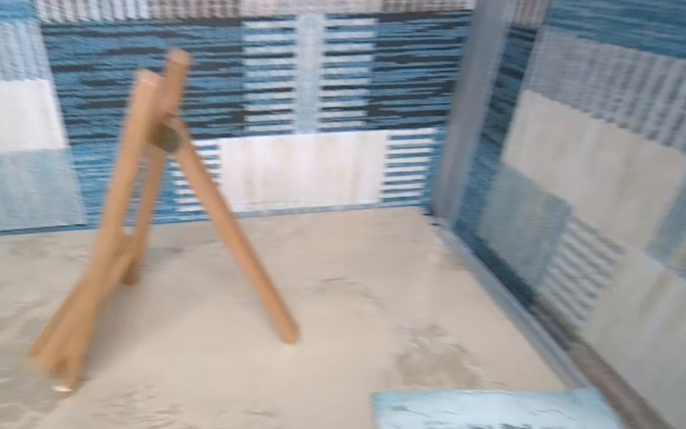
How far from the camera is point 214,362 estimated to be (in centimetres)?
38.1

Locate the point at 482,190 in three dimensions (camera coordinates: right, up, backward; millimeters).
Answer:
(183, 26, -633)

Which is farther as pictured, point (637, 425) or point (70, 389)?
point (637, 425)

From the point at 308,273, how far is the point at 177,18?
34.3cm

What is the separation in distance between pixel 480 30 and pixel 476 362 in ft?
1.358

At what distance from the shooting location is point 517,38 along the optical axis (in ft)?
1.903

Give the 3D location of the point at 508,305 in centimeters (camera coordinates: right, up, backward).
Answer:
(18.2, -10.0, -51.4)

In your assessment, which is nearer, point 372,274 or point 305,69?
point 372,274

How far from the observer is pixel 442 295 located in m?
0.517

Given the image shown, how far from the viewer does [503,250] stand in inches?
23.39

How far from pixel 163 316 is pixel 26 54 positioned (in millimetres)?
358

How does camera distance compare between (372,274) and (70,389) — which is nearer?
(70,389)

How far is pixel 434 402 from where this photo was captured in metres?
0.374

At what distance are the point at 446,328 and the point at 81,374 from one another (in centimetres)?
37.8

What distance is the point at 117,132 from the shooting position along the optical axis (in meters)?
0.548

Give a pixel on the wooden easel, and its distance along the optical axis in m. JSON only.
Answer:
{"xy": [147, 220], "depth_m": 0.420}

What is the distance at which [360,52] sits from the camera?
0.614m

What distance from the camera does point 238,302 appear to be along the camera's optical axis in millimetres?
461
